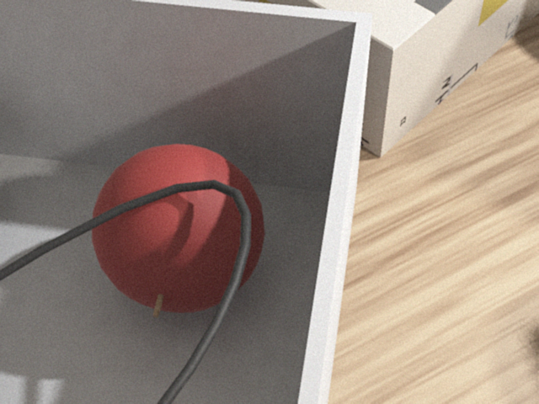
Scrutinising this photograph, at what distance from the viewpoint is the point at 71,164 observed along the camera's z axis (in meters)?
0.51

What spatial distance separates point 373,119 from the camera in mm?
498

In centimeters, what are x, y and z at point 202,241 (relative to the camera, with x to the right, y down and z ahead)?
(-2.8, 1.6, 40.2)

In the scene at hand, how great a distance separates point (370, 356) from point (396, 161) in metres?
0.12

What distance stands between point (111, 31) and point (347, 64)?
0.11m

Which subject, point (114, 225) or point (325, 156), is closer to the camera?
point (114, 225)

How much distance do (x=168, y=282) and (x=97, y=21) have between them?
0.12m

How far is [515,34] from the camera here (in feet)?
1.88

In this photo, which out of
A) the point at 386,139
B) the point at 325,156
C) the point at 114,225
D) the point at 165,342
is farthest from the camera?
the point at 386,139

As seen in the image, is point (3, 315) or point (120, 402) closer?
point (120, 402)

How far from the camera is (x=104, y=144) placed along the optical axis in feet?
1.63

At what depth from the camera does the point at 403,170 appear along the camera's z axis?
0.51 meters

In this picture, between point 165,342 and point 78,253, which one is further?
point 78,253

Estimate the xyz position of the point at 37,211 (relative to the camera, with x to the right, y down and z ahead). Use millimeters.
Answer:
(-118, 5, 493)

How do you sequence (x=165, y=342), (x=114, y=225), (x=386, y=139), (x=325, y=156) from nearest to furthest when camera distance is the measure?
(x=114, y=225) → (x=165, y=342) → (x=325, y=156) → (x=386, y=139)

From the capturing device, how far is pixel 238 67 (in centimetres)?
43.7

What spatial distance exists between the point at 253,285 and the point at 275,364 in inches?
1.72

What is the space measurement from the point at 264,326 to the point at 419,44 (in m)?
0.16

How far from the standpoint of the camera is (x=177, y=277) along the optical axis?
407 mm

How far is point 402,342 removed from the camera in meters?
0.45

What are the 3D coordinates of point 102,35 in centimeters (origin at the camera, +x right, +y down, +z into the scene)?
(-7.5, -7.4, 43.4)

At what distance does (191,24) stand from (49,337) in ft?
0.52

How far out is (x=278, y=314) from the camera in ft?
1.49
